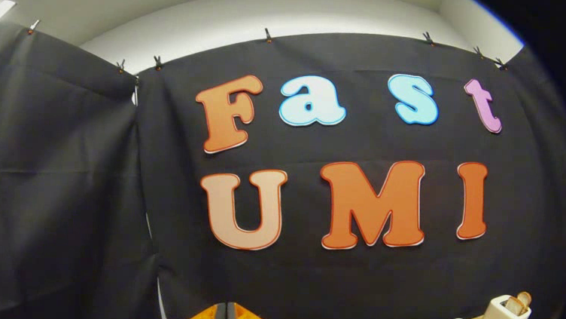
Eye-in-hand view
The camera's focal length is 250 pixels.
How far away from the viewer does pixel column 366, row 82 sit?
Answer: About 857 millimetres
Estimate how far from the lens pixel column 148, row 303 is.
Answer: About 726 millimetres
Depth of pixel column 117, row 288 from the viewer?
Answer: About 600 millimetres
